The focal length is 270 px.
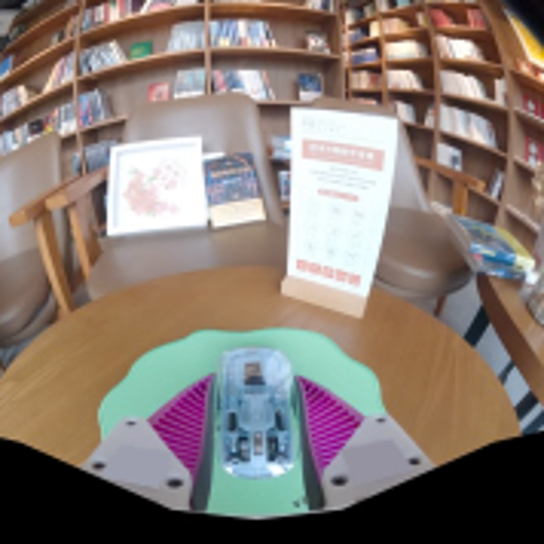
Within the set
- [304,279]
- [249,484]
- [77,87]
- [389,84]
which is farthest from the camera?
[389,84]

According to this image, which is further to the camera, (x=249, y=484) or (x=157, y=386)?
(x=157, y=386)

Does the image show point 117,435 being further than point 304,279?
No

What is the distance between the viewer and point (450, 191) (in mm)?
2034

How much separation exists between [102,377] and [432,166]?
126.5 cm

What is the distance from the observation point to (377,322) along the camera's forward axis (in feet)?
0.958

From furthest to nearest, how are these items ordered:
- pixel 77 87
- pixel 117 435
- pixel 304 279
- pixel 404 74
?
pixel 404 74, pixel 77 87, pixel 304 279, pixel 117 435

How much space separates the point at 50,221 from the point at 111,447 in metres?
0.708

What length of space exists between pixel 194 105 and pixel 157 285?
699 mm

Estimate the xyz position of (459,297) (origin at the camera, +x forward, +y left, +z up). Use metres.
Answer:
(1.222, -1.062, -0.138)

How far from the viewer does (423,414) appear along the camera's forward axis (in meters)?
0.190

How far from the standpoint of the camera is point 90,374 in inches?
8.34

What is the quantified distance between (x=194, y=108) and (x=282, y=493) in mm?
952

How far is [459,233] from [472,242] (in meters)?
0.055

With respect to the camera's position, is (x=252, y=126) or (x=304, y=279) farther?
(x=252, y=126)

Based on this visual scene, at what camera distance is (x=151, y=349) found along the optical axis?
24.9cm

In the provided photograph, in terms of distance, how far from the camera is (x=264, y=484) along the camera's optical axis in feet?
0.477

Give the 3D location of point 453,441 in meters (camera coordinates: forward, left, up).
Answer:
(0.157, -0.169, -0.151)

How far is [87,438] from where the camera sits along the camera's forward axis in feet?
0.500

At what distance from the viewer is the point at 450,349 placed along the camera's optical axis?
0.251 metres

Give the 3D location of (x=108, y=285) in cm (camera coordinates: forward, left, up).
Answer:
(49.5, 34.8, -2.8)

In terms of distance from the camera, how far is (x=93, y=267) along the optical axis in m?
0.556

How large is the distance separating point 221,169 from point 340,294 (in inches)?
22.93
